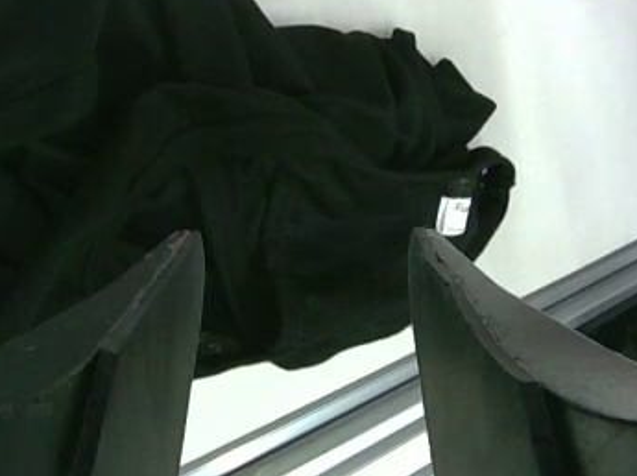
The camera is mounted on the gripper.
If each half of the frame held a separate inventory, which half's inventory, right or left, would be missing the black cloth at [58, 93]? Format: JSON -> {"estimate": "right"}
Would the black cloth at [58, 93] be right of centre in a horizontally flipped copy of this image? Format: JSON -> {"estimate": "yes"}
